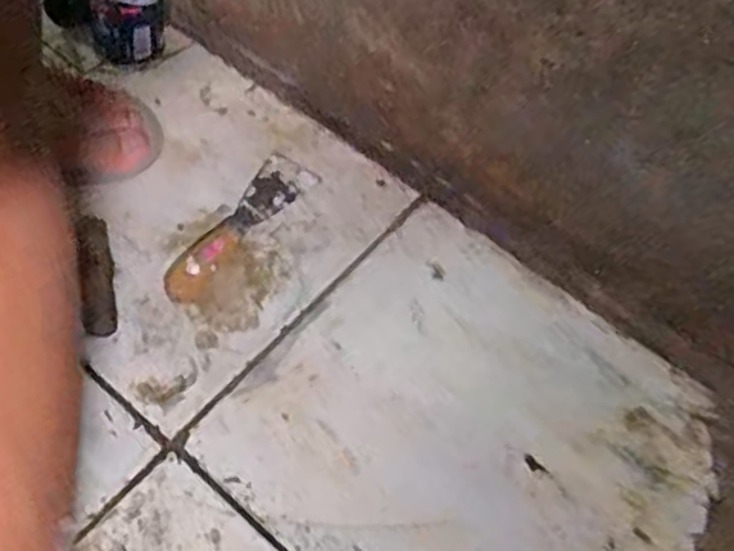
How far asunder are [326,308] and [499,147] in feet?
0.59

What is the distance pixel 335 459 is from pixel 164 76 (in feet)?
1.25

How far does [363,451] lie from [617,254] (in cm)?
24.1

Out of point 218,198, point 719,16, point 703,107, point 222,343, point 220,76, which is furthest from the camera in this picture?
point 220,76

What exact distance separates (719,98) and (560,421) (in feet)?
0.76

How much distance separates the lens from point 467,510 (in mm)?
533

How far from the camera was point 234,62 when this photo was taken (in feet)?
2.38

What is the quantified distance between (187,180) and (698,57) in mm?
370

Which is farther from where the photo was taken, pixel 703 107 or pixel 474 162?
pixel 474 162

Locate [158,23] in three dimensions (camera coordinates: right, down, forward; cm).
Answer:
(-19.0, -23.0, 69.4)

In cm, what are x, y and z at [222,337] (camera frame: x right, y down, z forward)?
(-10.5, 4.4, 56.4)

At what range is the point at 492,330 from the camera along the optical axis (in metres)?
0.61

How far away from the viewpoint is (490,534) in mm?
526

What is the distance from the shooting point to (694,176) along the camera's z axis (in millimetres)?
547

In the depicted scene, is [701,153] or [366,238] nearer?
[701,153]

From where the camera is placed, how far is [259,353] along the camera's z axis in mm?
566

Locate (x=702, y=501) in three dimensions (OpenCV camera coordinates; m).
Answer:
(0.214, 0.146, 0.572)

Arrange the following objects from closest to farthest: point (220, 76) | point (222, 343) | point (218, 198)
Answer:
point (222, 343) → point (218, 198) → point (220, 76)

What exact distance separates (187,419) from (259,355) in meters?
0.07

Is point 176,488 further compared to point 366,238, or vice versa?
point 366,238

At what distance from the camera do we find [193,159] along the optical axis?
651mm

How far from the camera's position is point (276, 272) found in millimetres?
607

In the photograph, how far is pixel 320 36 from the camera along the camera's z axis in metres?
0.65
